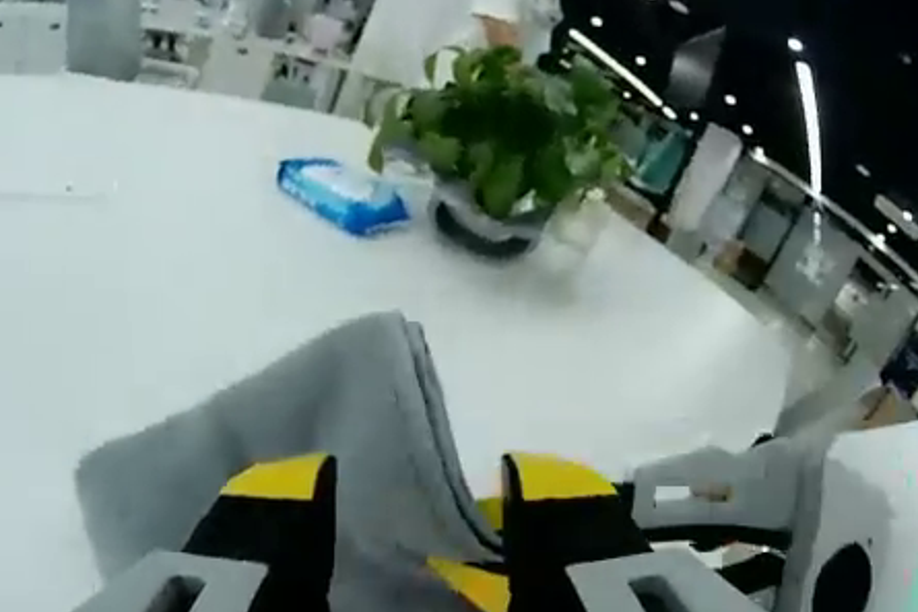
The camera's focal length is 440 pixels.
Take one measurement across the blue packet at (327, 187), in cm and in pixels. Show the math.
Real span ≈ 18.3 cm
Edge pixels: (279, 163), (399, 223)
Span in the image = √((399 − 279)² + (223 − 163)²) = 134 px
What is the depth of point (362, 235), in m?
0.540
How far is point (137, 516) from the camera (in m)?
0.149
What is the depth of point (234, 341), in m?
0.305
